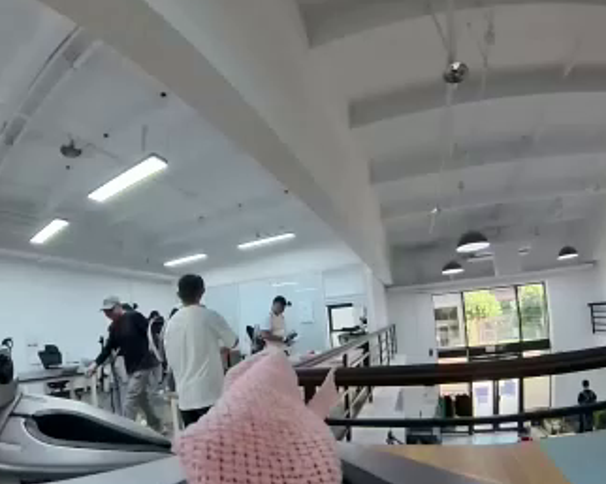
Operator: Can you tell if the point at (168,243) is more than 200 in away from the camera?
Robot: yep
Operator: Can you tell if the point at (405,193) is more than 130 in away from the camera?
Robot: yep
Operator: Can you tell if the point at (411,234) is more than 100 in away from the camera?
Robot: yep
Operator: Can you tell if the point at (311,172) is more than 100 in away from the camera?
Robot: nope
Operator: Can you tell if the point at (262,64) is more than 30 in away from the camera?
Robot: yep
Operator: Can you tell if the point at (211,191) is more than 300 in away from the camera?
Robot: nope
